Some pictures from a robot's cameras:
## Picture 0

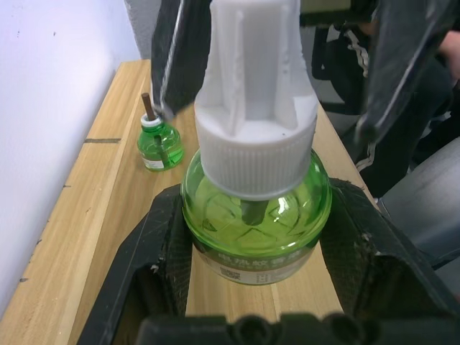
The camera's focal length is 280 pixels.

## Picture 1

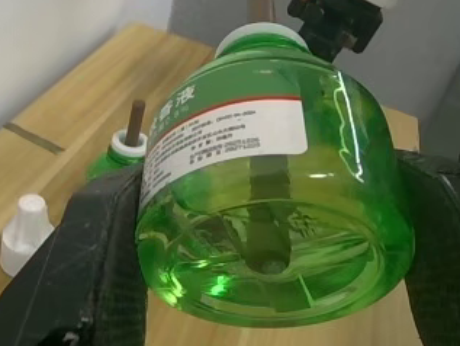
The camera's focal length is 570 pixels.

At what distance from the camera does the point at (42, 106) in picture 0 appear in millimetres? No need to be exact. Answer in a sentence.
In camera coordinates, the point at (42, 106) in picture 0 has a depth of 288mm.
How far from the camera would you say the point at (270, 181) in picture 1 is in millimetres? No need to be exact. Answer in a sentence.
The point at (270, 181) in picture 1 sits 77mm from the camera.
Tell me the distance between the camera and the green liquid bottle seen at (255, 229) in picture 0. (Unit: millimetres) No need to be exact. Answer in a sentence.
The camera is separated from the green liquid bottle seen at (255, 229) in picture 0 by 70mm.
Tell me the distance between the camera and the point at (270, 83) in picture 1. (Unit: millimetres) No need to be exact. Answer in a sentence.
The camera is separated from the point at (270, 83) in picture 1 by 87mm.
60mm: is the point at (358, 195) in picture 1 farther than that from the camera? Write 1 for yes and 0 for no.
1
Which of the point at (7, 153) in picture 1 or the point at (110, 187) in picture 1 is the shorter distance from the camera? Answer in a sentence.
When the point at (7, 153) in picture 1 and the point at (110, 187) in picture 1 are compared by distance to the camera, the closer is the point at (110, 187) in picture 1.
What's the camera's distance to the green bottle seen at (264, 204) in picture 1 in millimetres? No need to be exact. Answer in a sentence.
The photo places the green bottle seen at (264, 204) in picture 1 at a depth of 77mm.
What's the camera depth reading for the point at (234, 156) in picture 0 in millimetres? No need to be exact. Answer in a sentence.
Along the camera's viewing axis, the point at (234, 156) in picture 0 is 60mm out.
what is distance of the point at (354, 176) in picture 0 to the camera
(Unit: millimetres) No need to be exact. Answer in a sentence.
From the lens, the point at (354, 176) in picture 0 is about 258mm away.
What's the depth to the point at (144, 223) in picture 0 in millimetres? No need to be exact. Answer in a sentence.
The photo places the point at (144, 223) in picture 0 at a depth of 73mm.
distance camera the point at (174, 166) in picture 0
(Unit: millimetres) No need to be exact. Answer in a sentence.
From the look of it, the point at (174, 166) in picture 0 is 291mm from the camera.
